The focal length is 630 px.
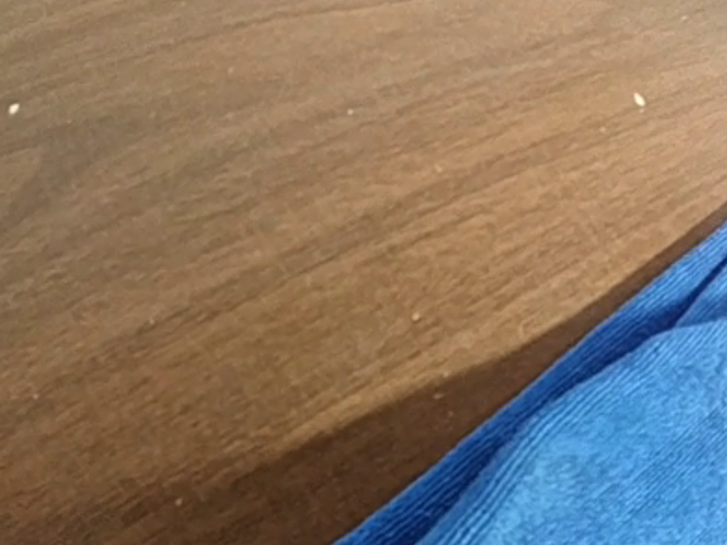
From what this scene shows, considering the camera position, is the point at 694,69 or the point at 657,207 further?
the point at 694,69

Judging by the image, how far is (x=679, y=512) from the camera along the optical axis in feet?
0.440

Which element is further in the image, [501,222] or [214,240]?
[501,222]

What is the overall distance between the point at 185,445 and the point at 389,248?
0.069m

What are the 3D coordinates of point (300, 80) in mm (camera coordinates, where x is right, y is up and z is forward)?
(-18, 55, 172)

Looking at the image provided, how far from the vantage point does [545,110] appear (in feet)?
0.623

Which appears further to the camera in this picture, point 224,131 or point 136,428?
point 224,131

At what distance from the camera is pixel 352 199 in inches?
6.33

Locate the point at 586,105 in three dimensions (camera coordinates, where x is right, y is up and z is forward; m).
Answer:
(0.074, 0.057, 0.196)

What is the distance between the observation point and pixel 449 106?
181mm

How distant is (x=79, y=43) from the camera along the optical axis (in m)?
0.163

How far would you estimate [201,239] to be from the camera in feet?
0.484

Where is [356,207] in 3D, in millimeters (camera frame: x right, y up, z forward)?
(-2, 17, 160)

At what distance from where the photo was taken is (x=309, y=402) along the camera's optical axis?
13.8cm

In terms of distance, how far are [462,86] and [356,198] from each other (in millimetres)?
55

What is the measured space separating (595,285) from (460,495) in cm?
7.5

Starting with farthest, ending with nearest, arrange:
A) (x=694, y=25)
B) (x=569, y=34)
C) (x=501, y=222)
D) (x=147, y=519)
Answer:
(x=694, y=25) > (x=569, y=34) > (x=501, y=222) > (x=147, y=519)

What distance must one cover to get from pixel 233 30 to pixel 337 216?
0.069 m

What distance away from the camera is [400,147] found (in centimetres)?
17.1

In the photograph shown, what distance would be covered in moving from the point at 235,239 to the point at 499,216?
71 millimetres

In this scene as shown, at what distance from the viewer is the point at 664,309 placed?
16.5 cm

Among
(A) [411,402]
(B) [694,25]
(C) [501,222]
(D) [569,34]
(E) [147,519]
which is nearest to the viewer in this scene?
(E) [147,519]
